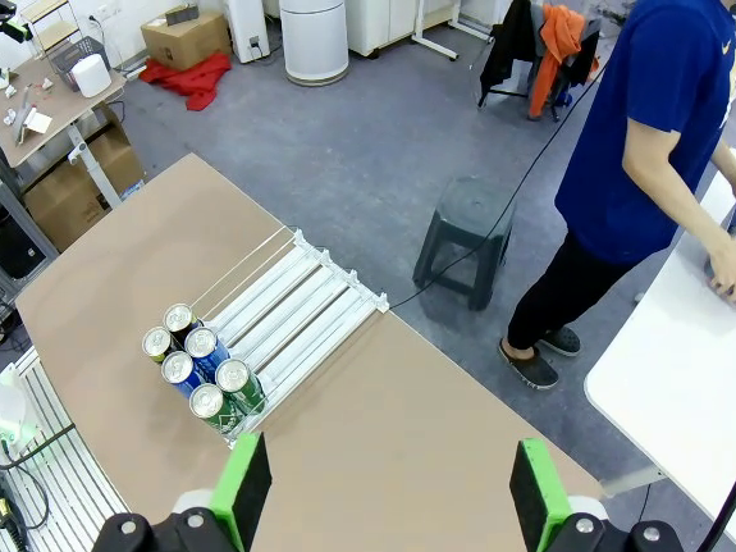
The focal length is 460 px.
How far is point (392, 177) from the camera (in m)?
2.190
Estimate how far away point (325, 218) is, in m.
2.074
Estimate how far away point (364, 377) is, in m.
0.792
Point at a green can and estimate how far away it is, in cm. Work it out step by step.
Pixel: (240, 384)
Edge pixels: (230, 397), (255, 375)
Apparent span = sqrt((255 - 230)**2 + (397 - 375)**2) = 33 px
True span ~ 5.0 cm
Depth = focal length * true span / apparent span = 460 * 5.0 / 33 = 69.7 cm
